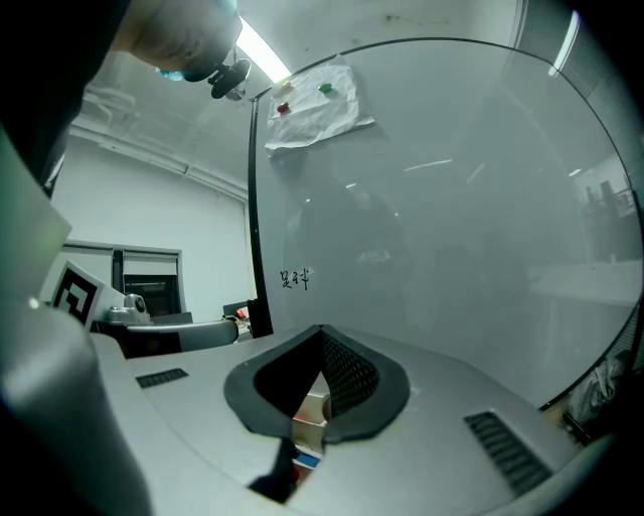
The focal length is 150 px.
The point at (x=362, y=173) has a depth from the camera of 19 cm.
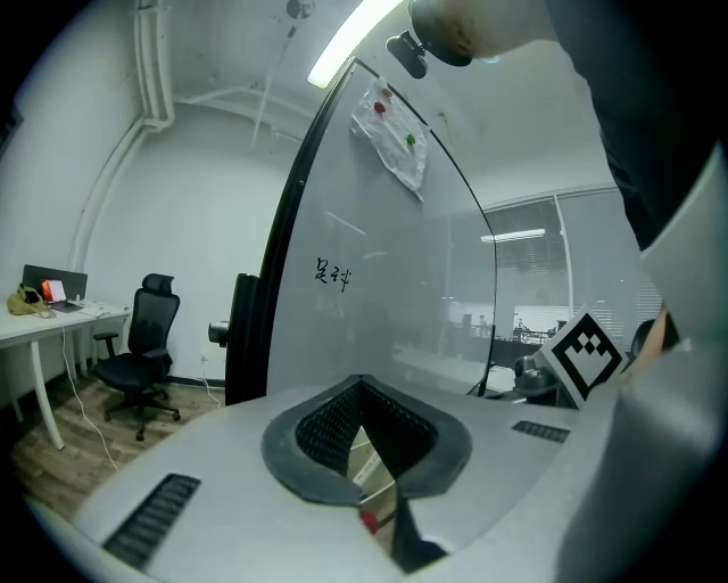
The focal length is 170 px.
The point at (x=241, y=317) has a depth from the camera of 13 cm.
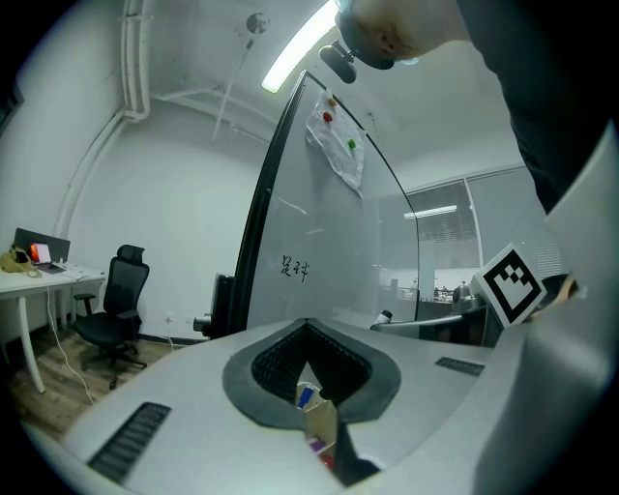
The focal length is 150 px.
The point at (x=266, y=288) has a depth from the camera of 17 cm.
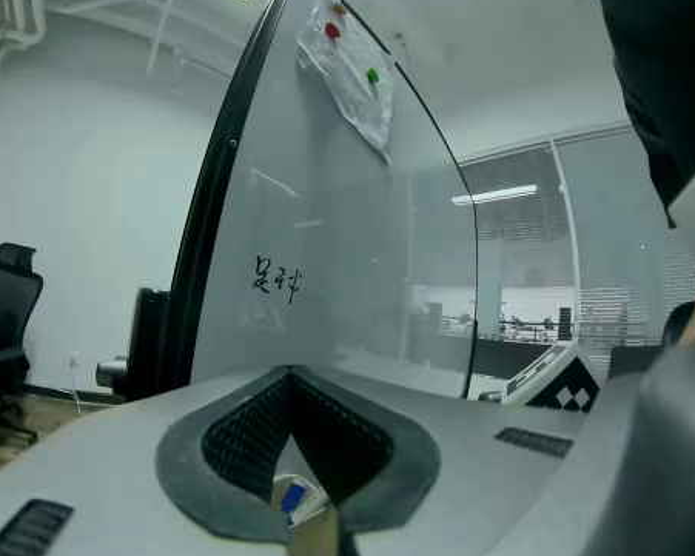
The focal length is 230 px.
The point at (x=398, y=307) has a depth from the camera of 36 cm.
